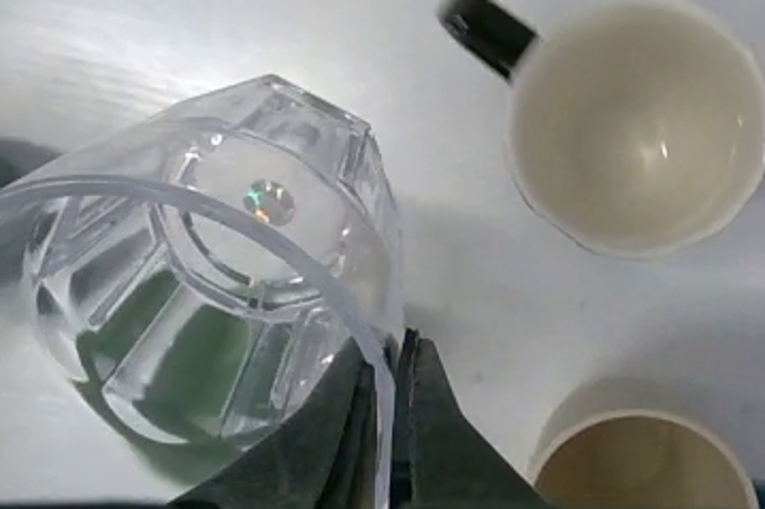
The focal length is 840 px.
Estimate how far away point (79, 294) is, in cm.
17.2
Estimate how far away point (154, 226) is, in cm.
18.3
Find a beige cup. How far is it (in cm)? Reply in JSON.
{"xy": [610, 456], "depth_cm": 34.5}
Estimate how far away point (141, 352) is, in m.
0.181
